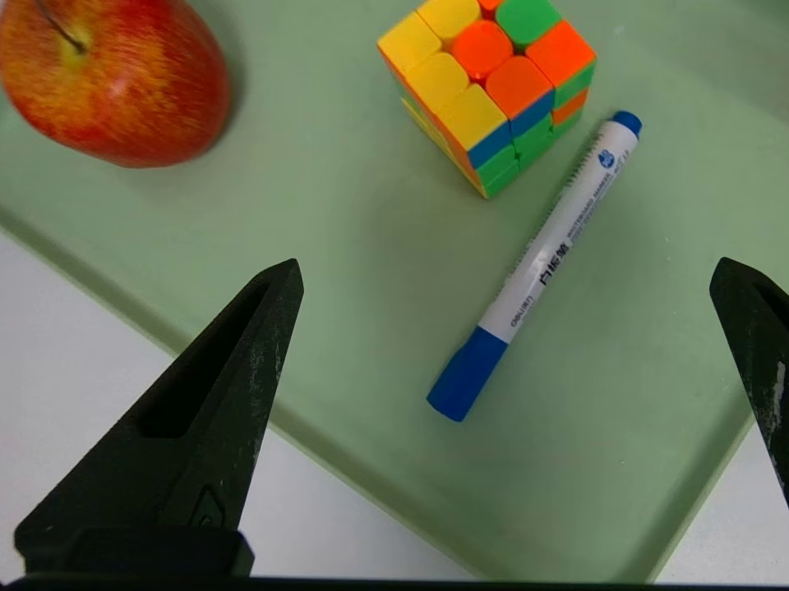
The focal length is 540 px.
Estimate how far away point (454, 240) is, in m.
0.236
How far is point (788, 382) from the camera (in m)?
0.087
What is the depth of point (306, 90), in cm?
25.2
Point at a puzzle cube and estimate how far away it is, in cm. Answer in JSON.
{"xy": [489, 60], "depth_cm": 18.3}
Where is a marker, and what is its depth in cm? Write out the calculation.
Pixel: (471, 366)
Opposite edges: (441, 413), (632, 114)
Span in the image = sqrt((632 - 441)**2 + (413 - 114)**2) = 355 px
Real span ~ 14.6 cm
Depth = focal length * real span / span in the image = 540 * 14.6 / 355 = 22.2 cm
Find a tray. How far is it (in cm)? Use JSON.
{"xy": [551, 489], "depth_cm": 22.1}
